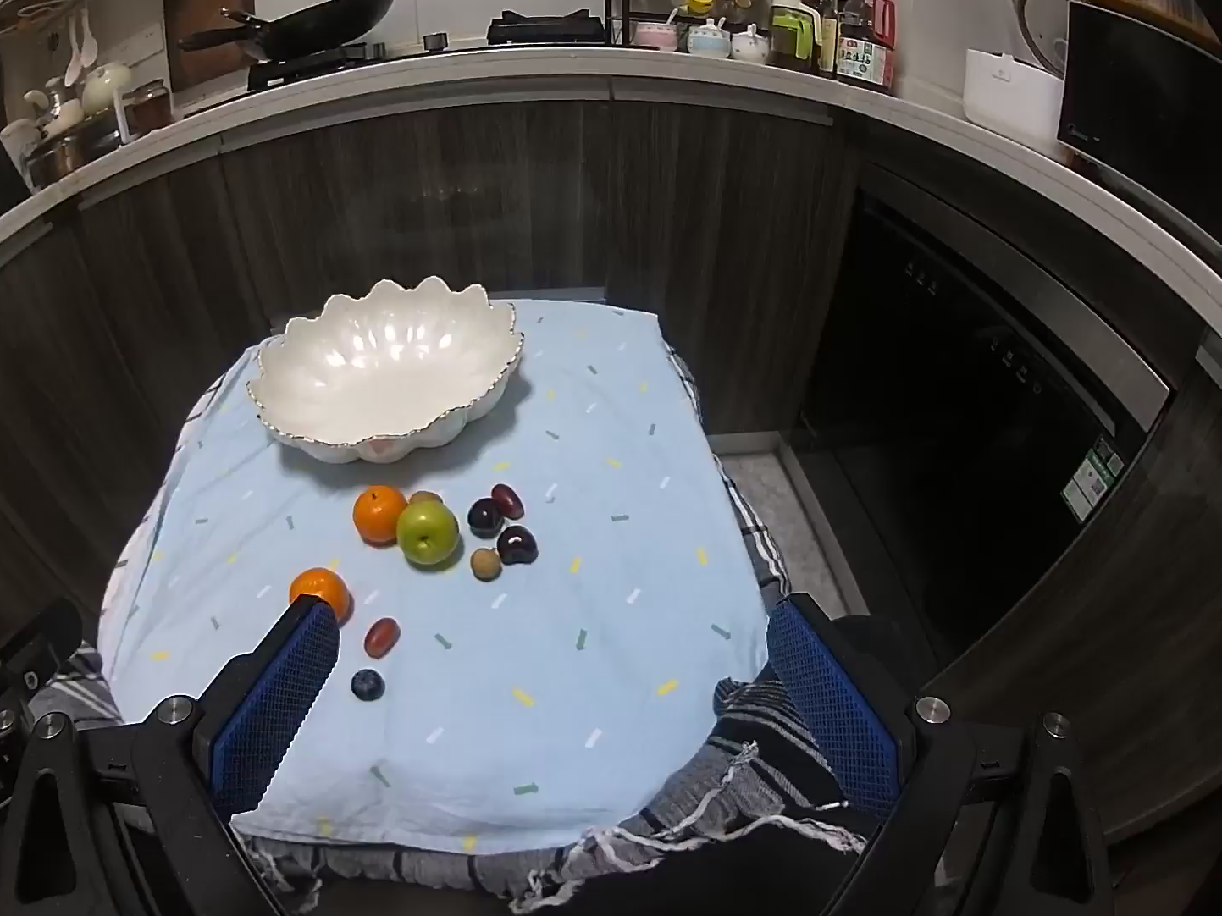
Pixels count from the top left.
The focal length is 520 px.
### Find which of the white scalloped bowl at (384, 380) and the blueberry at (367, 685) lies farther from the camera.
The white scalloped bowl

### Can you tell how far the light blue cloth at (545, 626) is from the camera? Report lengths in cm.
About 34.4 cm

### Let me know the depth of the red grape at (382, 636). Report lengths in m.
About 0.328 m

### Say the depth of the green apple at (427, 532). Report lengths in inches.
About 14.4 in

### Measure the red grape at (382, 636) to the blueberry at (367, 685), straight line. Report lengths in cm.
About 3.8 cm

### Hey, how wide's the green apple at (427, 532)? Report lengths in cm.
About 4.7 cm

